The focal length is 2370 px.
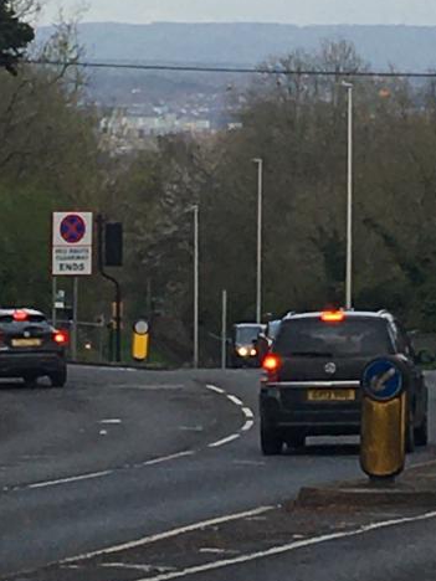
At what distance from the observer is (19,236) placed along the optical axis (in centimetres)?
7868

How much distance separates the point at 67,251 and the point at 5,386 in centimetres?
879

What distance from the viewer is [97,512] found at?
20502 millimetres

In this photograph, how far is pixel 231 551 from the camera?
16.7 meters

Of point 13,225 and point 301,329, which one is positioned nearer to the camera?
point 301,329

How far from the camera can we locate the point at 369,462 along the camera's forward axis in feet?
67.6

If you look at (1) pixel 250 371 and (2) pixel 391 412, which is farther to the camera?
(1) pixel 250 371

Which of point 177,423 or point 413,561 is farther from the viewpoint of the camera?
point 177,423

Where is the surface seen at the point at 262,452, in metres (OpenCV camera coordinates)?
(0.54, 1.95, 28.68)

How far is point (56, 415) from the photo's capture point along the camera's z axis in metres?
38.4

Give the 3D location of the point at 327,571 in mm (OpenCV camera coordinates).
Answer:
(712, 1831, 15511)

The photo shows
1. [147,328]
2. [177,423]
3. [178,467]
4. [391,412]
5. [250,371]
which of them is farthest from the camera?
[147,328]

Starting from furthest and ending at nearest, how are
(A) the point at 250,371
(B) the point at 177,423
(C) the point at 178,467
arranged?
(A) the point at 250,371 > (B) the point at 177,423 > (C) the point at 178,467

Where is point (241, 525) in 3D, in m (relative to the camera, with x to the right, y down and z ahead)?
(0.18, 1.83, 18.50)

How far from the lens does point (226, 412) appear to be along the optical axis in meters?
38.6

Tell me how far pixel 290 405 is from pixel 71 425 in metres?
8.53

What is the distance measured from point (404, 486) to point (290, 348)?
7.54 metres

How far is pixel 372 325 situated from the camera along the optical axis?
92.7ft

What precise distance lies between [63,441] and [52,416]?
5.82 meters

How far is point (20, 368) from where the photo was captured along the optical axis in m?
46.3

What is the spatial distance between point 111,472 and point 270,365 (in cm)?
279

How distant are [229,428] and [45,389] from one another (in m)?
12.4

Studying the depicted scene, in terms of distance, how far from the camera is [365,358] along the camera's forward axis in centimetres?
2793
